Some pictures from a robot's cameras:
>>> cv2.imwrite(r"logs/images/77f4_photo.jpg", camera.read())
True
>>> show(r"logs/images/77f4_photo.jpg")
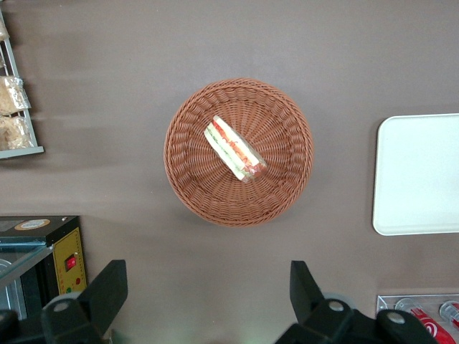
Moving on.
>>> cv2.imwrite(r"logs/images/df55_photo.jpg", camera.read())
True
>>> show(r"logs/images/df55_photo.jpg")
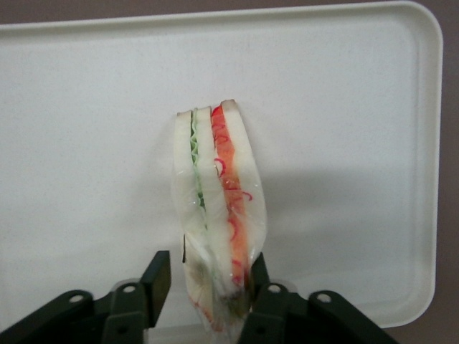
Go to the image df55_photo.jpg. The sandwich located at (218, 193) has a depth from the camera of 15.0cm.
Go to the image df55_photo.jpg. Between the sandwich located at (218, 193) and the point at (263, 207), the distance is 2.5cm.
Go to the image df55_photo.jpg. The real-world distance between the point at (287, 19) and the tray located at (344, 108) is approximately 8.1cm.
